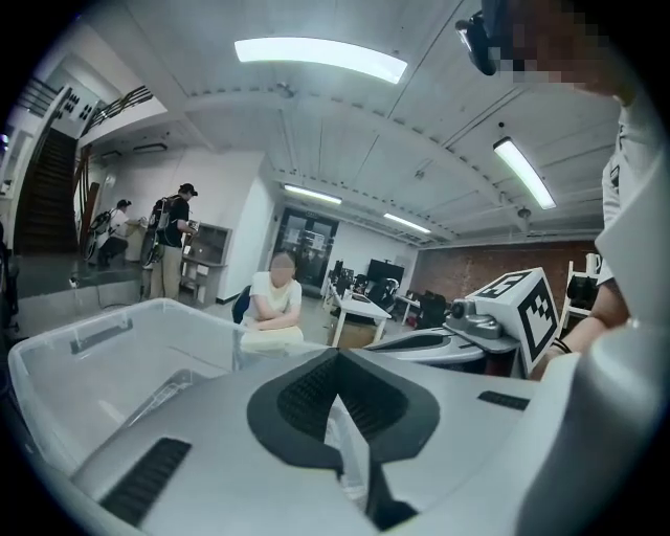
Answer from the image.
I want to know how far point (275,214) is from the camera.
~4.1m
Ranking point (372,278) and point (227,220) by distance from the camera, which comes out farther?
point (372,278)
Point (195,314) is how far from the camera?
~0.3m
how far past point (337,124) is point (274,220), depth-wise
~2.6m
please estimate depth for point (348,317)
~2.0m
